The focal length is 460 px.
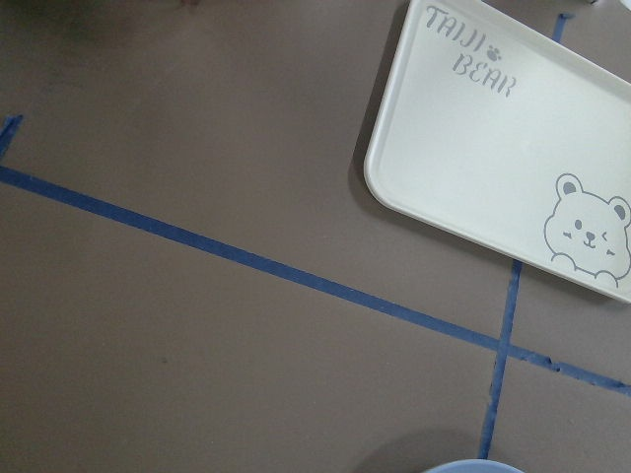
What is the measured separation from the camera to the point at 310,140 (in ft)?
1.173

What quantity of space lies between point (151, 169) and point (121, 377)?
0.458ft

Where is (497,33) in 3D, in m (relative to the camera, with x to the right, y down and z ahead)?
(0.169, -0.192, 0.427)

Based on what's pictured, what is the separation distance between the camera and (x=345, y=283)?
348 millimetres

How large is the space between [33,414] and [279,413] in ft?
0.499

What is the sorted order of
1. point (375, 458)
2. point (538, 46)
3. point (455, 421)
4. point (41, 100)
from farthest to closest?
point (538, 46), point (455, 421), point (375, 458), point (41, 100)

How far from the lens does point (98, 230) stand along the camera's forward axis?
11.91 inches

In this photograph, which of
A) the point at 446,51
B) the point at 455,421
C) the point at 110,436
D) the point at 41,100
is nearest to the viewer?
the point at 110,436

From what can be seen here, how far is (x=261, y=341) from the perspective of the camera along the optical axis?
32.2 cm

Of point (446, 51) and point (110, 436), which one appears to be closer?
point (110, 436)

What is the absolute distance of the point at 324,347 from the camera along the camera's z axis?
1.099 feet

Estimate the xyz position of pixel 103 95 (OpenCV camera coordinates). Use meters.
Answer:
(-0.148, -0.100, 0.318)

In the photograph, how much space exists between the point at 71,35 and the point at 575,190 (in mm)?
435

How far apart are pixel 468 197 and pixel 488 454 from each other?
207mm

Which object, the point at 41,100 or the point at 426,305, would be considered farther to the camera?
the point at 426,305

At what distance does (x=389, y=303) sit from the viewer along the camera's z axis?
1.167 feet

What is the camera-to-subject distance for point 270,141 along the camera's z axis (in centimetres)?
34.8

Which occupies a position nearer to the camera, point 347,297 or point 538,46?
point 347,297

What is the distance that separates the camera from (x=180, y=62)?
0.338m

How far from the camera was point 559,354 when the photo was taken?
1.298 feet

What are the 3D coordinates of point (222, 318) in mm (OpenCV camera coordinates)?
(-64, 55, 316)

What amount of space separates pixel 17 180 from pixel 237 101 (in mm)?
157

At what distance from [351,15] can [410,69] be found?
68 mm
